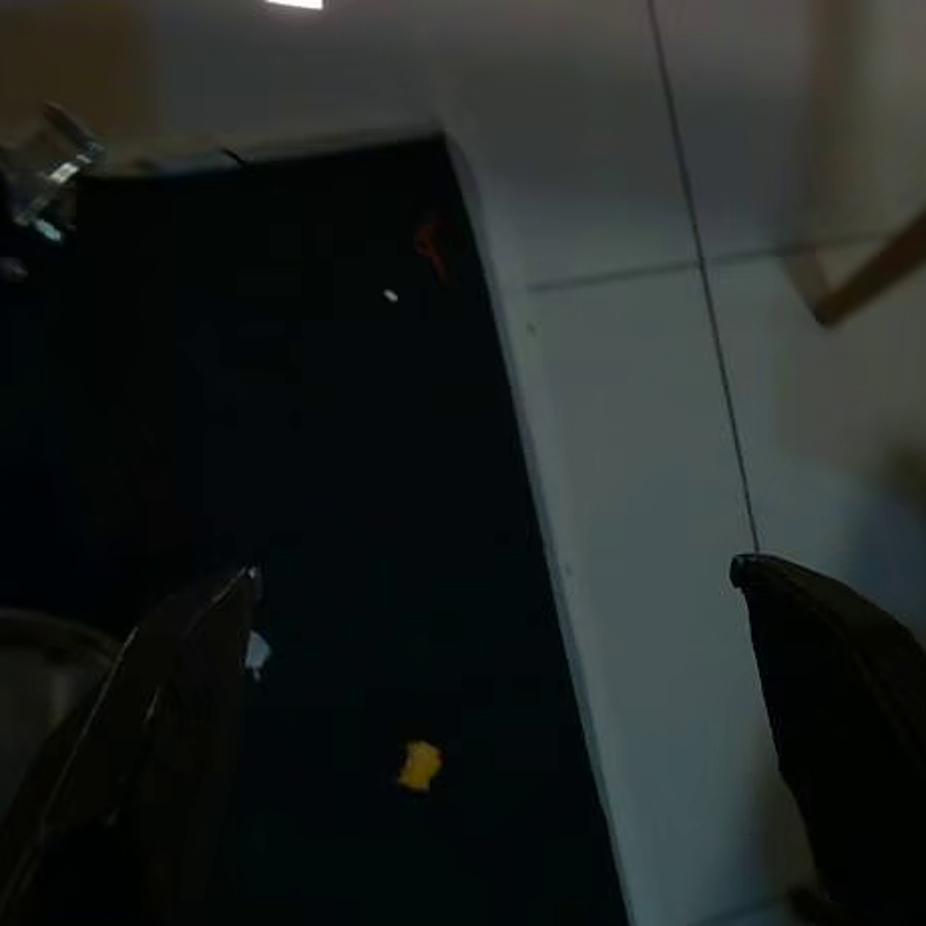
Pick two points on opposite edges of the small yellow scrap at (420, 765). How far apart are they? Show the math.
True size ≈ 3.5 cm
Endpoints: (415, 791), (426, 744)
Size in the image = √((426 − 415)² + (791 − 744)²) = 48 px
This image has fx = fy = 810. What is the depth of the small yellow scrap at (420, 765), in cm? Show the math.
Depth = focal length × true size / size in the image = 810 × 3.5 / 48 = 59.1 cm
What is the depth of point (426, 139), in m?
0.626
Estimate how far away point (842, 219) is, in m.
0.766
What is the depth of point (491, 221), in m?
0.643
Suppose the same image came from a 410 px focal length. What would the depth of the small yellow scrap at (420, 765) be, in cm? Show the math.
Depth = focal length × true size / size in the image = 410 × 3.5 / 48 = 29.9 cm
